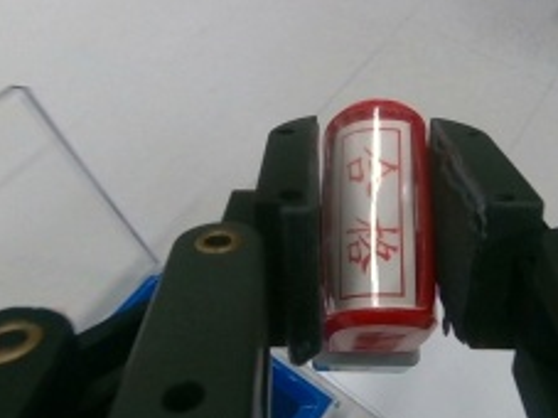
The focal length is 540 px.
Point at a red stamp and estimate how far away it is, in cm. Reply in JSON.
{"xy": [374, 224], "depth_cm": 10.2}
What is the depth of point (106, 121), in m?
0.260
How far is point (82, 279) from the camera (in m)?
0.217
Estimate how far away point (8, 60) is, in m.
0.278
